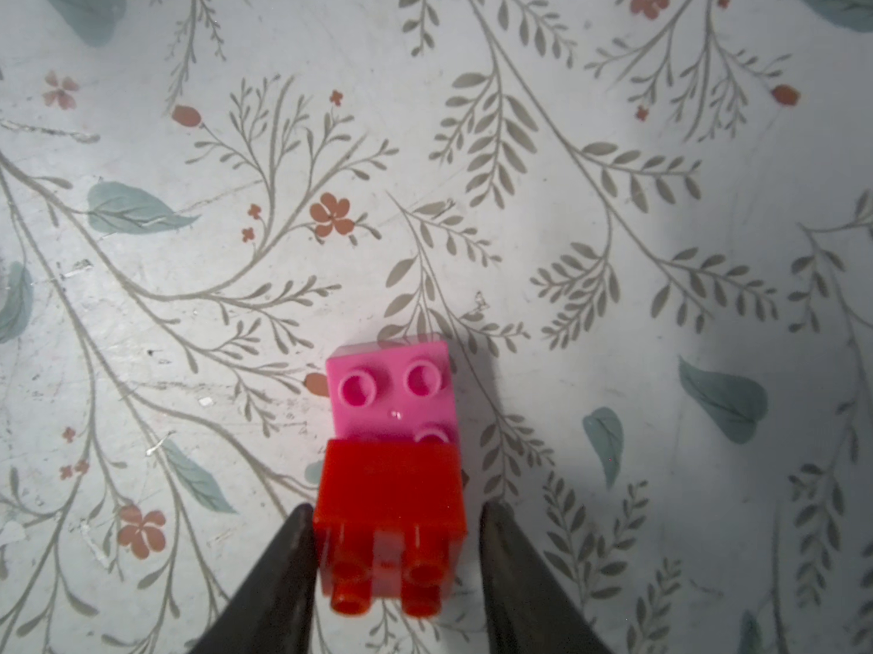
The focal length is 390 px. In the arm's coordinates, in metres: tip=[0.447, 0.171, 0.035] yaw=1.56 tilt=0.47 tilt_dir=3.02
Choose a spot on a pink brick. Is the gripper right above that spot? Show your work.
Pink brick: at (392, 385)
Going straight down, the gripper lands at: (404, 528)
Error right in the picture ≈ -0.002 m
Error up in the picture ≈ 0.031 m
Picture right, in the arm's axes = (cos(yaw), sin(yaw)) = (cos(1.56), sin(1.56)) = (0.011, 1.000)
Picture up, in the arm's axes = (-sin(yaw), cos(yaw)) = (-1.000, 0.011)
Move = error right * picture right + error up * picture up = -0.002 * (0.011, 1.000) + 0.031 * (-1.000, 0.011) = (-0.031, -0.002) m
New position = tip + move = (0.447, 0.171) + (-0.031, -0.002) = (0.416, 0.169) m
Length of the move = sqrt((-0.031)^2 + (-0.002)^2) = 0.031 m
Lined up (within 0.02 m)? 0.031 >= 0.02, so no
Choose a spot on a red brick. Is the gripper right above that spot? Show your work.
Red brick: at (392, 494)
Going straight down, the gripper lands at: (404, 528)
Error right in the picture ≈ -0.003 m
Error up in the picture ≈ 0.012 m
Picture right, in the arm's axes = (cos(yaw), sin(yaw)) = (cos(1.56), sin(1.56)) = (0.011, 1.000)
Picture up, in the arm's axes = (-sin(yaw), cos(yaw)) = (-1.000, 0.011)
Move = error right * picture right + error up * picture up = -0.003 * (0.011, 1.000) + 0.012 * (-1.000, 0.011) = (-0.012, -0.003) m
New position = tip + move = (0.447, 0.171) + (-0.012, -0.003) = (0.435, 0.168) m
Length of the move = sqrt((-0.012)^2 + (-0.003)^2) = 0.012 m
Lined up (within 0.02 m)? 0.012 < 0.02, so yes
